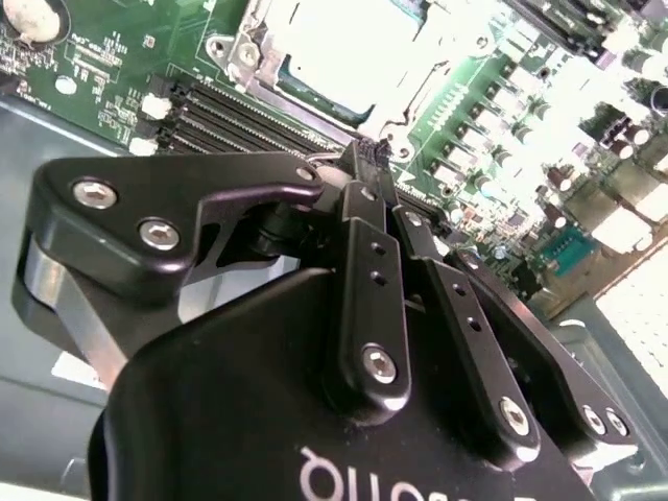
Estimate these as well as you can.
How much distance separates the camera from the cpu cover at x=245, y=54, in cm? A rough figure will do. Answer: Its depth is about 17cm.
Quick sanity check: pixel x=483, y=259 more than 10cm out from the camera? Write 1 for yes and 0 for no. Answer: 1
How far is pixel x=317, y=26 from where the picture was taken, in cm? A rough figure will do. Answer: Looks like 16cm.
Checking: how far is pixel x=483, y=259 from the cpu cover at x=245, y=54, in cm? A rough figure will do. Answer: Close to 16cm.
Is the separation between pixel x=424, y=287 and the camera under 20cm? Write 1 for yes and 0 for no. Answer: 1
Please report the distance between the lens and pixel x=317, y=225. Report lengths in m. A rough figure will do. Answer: It's about 0.12m away.
